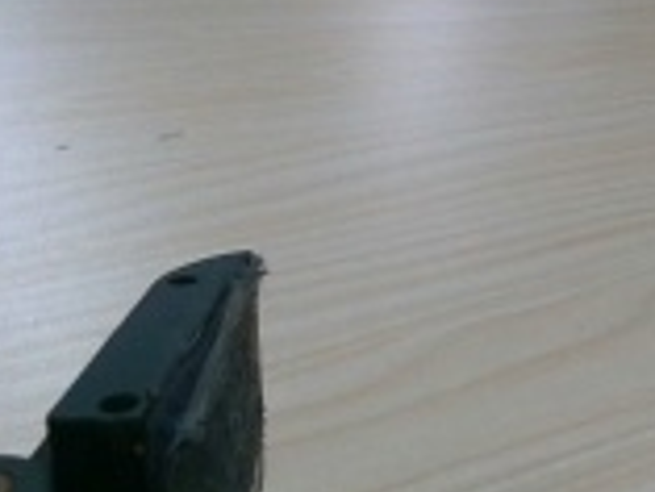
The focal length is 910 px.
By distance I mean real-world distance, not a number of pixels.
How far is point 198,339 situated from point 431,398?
0.398ft

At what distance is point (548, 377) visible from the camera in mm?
203

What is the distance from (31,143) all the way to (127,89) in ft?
0.16

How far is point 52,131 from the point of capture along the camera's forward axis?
0.971 feet

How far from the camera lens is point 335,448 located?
182mm

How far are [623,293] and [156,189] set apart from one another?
0.442 ft

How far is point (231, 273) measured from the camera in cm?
9.5

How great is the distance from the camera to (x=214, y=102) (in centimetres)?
32.1

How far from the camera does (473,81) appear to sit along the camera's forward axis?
0.35m

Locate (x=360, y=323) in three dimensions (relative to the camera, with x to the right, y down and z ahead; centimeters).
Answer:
(0.8, 1.8, 21.8)

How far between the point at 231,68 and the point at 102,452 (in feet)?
0.96

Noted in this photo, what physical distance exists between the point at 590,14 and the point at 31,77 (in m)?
0.26

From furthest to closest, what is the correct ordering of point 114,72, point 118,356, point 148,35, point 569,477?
point 148,35, point 114,72, point 569,477, point 118,356

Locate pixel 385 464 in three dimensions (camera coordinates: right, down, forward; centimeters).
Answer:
(1.2, 4.3, 17.8)

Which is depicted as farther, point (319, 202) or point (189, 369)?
point (319, 202)

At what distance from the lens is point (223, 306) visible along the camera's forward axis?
89mm

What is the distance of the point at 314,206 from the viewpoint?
0.26 m

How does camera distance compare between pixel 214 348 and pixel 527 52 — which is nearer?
pixel 214 348

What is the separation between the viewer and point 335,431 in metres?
0.19

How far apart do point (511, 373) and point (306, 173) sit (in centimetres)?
10.5

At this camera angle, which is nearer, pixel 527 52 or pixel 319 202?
pixel 319 202

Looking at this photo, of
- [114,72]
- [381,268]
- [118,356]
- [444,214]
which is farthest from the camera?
[114,72]

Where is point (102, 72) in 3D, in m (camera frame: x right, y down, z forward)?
(-0.080, -0.063, 0.339)
